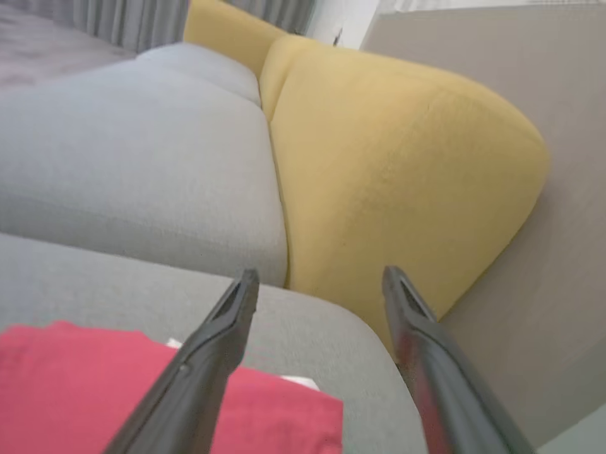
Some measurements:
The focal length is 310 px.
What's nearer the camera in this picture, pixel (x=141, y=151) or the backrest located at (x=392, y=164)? Going with the backrest located at (x=392, y=164).
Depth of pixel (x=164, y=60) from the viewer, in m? Roughly 1.369 metres.
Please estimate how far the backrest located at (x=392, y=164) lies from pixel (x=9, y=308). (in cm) The distance is about 41.1 centimetres.
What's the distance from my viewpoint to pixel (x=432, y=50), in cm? 94.8 centimetres, roughly.
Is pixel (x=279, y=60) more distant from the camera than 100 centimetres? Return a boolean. true
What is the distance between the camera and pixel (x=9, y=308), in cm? The camera is 23.0 centimetres from pixel (x=9, y=308).
